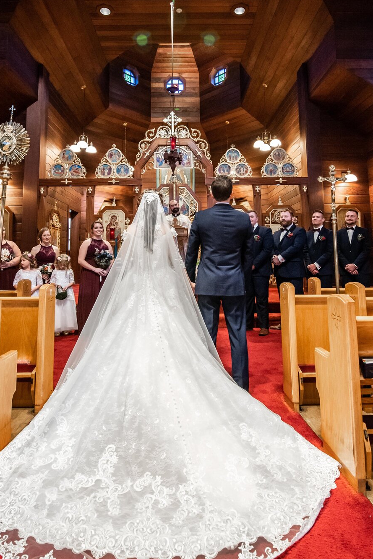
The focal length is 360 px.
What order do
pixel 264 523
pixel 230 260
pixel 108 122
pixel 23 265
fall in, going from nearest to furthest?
pixel 264 523 < pixel 230 260 < pixel 23 265 < pixel 108 122

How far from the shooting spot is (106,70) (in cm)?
1040

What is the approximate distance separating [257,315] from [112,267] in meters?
3.05

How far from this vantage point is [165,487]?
1528mm

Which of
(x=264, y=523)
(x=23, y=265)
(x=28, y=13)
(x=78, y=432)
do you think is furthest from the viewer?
(x=28, y=13)

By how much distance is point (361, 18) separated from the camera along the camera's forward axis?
6132mm

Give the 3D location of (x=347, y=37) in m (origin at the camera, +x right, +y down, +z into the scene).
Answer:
(2.88, -4.34, 6.15)

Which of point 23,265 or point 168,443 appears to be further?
point 23,265

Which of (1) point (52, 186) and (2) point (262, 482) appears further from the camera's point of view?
(1) point (52, 186)

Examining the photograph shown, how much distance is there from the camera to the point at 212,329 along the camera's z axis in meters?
2.95

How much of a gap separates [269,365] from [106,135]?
1024 centimetres

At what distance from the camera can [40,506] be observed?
1.46 meters

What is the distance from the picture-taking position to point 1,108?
7.09 m

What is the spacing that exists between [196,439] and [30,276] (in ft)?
12.6

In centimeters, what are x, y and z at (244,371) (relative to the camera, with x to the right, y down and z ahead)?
(44, 69, 282)

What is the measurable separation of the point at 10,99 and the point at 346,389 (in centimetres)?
796

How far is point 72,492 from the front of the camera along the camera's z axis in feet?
4.95

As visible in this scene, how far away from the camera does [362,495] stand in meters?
1.77

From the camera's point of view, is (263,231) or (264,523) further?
(263,231)

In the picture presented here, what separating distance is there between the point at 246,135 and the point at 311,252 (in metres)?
7.46

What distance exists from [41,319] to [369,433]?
2.22m

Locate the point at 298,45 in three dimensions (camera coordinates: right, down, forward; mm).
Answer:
(2387, -4996, 7290)

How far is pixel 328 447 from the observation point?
2123 millimetres
